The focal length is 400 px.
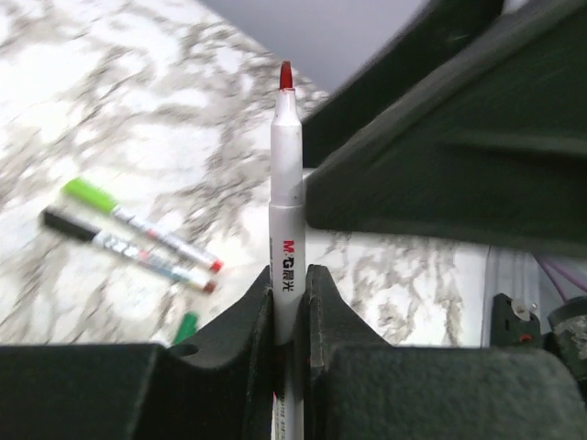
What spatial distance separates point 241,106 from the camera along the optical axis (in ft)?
1.58

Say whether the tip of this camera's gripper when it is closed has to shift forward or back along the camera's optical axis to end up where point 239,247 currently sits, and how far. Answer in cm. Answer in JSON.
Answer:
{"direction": "forward", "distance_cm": 22.5}

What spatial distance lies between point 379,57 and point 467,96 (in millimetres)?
65

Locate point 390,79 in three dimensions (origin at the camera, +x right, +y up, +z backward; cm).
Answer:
(3.3, 4.9, -13.6)

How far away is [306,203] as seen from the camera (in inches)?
3.46

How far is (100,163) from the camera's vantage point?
0.36 meters

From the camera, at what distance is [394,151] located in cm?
8.4

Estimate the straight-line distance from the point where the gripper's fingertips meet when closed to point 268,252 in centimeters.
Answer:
23.7

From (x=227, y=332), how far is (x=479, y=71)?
7.4 centimetres

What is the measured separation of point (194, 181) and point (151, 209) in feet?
0.18

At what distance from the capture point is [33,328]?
0.895ft

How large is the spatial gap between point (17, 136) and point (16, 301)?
5.80 inches

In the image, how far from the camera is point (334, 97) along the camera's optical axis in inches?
5.42

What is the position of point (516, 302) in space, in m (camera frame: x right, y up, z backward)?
(0.287, -0.107, -0.493)

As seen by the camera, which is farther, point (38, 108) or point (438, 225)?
point (38, 108)

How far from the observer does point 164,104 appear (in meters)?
0.43

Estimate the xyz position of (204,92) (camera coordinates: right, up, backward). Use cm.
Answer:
(-10.3, 14.8, -46.7)

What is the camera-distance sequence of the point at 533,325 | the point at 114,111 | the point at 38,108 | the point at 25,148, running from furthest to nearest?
1. the point at 533,325
2. the point at 114,111
3. the point at 38,108
4. the point at 25,148

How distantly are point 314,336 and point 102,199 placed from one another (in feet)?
0.99

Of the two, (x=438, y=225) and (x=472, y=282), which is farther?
(x=472, y=282)

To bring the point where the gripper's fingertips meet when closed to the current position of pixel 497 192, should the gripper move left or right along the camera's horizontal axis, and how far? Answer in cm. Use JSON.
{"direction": "right", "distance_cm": 4.5}

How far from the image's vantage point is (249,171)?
16.97 inches

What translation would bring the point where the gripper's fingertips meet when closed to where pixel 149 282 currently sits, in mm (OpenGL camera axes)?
(-115, -30, -172)

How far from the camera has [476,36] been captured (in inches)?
5.22

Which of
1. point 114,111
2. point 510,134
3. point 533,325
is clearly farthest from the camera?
point 533,325

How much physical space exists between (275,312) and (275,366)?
0.053 ft

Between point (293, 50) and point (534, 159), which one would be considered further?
point (293, 50)
